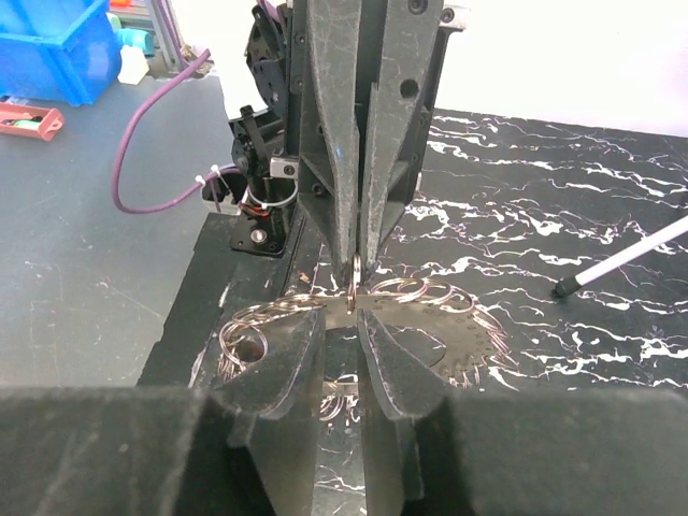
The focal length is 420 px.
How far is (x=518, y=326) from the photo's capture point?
476 mm

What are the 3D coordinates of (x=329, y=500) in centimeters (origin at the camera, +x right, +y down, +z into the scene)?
(-1.3, 21.2, 37.3)

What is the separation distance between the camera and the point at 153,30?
2.554 feet

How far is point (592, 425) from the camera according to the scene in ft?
0.103

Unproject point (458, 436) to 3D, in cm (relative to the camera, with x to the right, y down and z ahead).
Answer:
(0.9, 1.4, 3.3)

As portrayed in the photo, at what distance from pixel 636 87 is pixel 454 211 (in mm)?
391

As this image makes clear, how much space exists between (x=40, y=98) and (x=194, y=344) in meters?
0.553

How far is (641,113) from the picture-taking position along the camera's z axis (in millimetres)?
695

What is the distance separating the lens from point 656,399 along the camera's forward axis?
3.3cm

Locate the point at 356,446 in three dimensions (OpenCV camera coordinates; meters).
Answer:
(0.011, 0.175, 0.399)

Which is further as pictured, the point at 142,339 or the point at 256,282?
the point at 256,282

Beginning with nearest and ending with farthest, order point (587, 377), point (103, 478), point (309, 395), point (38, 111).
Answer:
point (103, 478) → point (309, 395) → point (587, 377) → point (38, 111)

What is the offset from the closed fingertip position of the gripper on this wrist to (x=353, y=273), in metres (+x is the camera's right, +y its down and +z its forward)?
(0.005, -0.016, 0.004)

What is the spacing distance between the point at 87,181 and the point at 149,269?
0.197m

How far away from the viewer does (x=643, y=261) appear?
53.2cm

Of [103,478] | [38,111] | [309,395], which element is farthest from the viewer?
[38,111]

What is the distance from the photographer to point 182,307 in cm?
48.0

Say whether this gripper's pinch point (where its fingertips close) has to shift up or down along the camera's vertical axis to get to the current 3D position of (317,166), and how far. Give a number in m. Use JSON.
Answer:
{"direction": "up", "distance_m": 0.063}

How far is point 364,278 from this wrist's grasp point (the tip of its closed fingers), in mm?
17

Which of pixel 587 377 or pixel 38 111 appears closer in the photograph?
pixel 587 377

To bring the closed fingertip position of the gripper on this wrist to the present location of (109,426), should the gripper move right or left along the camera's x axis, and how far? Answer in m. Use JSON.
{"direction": "left", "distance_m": 0.016}

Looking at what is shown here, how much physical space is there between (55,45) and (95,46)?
0.281 ft

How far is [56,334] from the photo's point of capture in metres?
0.458

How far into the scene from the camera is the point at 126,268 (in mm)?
510

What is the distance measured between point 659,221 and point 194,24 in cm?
79.3

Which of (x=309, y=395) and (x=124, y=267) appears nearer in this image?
(x=309, y=395)

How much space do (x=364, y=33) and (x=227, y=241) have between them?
0.397 metres
